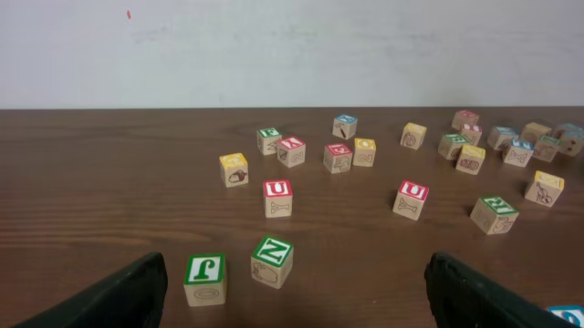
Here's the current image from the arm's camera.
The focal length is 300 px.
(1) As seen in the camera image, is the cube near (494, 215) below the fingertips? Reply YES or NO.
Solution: NO.
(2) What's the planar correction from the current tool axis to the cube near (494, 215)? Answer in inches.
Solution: Right by 9 in / down by 5 in.
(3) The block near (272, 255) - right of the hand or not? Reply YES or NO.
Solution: NO.
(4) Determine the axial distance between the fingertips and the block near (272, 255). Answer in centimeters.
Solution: About 13 cm.
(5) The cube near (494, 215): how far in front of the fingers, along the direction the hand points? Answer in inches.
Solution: About 8 in.
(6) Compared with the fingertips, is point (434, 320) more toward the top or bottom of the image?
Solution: Bottom.
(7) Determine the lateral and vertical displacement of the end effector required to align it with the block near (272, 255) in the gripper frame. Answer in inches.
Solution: Left by 1 in / down by 4 in.
